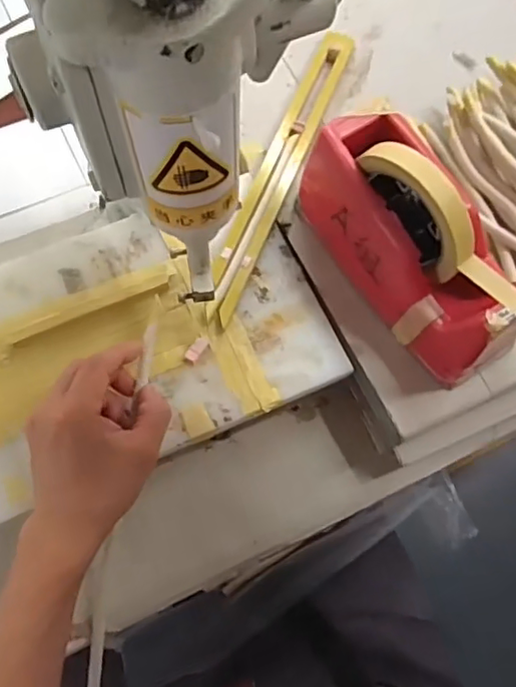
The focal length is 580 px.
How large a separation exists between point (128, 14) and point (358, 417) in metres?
0.365

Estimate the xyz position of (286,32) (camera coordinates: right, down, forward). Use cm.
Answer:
(1.4, -15.7, 29.9)

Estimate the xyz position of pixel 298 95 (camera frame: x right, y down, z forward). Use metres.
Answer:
(0.037, -0.226, 0.539)

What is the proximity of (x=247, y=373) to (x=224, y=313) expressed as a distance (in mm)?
51

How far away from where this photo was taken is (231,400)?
44.0 centimetres

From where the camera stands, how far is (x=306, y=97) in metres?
0.535

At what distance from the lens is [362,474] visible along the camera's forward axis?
495 millimetres

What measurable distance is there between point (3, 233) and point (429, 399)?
41.8 cm

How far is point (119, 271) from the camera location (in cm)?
47.4

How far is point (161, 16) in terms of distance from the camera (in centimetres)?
21.1

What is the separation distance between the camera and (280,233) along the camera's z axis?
0.491 meters

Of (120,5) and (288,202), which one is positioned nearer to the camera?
(120,5)

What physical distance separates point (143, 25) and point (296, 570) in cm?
46.0

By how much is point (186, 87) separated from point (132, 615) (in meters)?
0.382

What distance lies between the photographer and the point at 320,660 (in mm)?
511

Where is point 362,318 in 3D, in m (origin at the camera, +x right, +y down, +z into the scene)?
(0.084, -0.019, 0.466)

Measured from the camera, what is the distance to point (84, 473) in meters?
0.357

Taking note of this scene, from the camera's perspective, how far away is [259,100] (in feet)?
1.756

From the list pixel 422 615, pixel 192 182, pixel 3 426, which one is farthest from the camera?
pixel 422 615

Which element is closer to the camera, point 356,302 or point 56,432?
point 56,432

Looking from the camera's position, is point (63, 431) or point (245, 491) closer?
point (63, 431)

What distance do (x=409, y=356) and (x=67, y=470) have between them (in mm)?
266

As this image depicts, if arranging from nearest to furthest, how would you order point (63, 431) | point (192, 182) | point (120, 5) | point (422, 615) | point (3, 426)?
point (120, 5) < point (192, 182) < point (63, 431) < point (3, 426) < point (422, 615)
